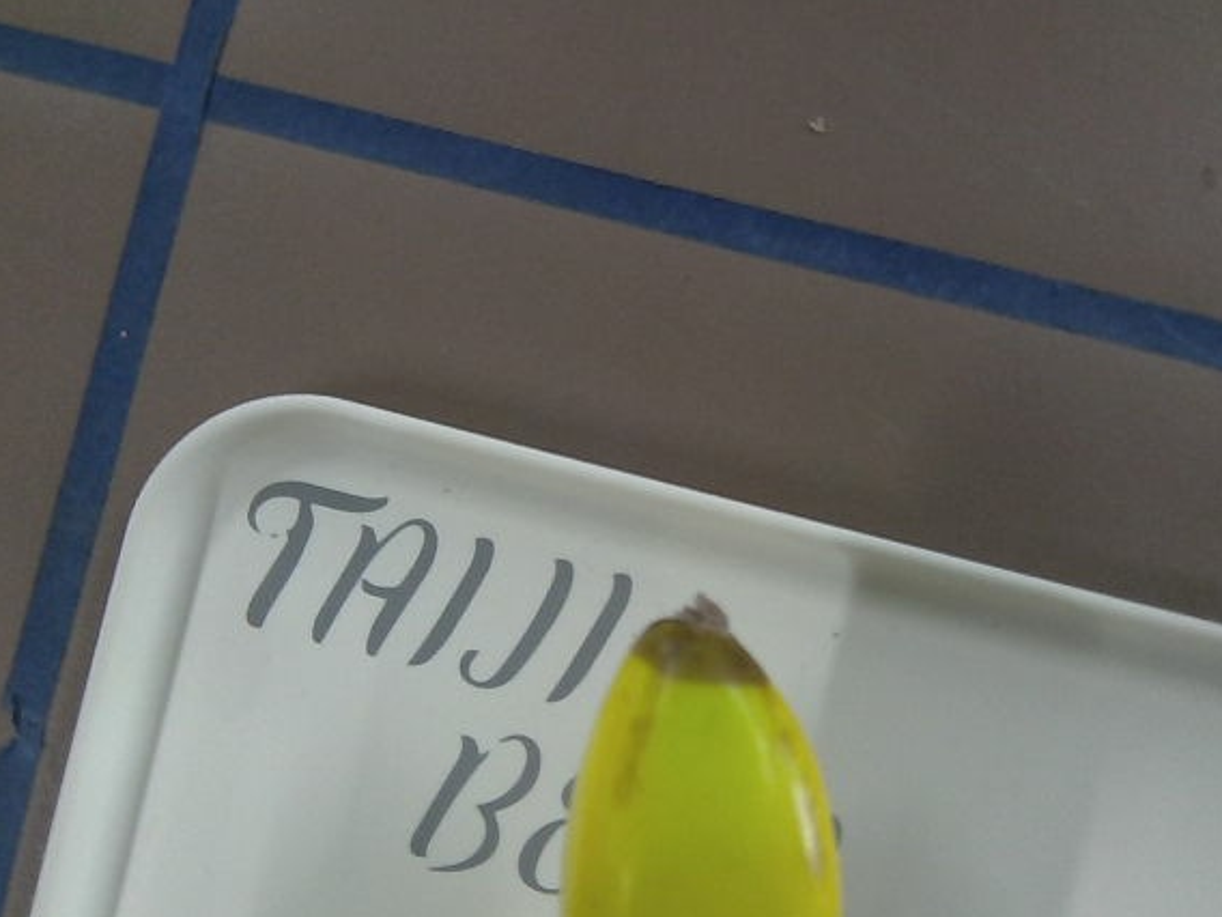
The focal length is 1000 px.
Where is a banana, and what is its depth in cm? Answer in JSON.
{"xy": [700, 853], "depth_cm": 13.3}
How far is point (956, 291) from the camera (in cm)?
20.0
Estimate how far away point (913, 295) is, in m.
0.200
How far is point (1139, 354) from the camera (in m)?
0.198
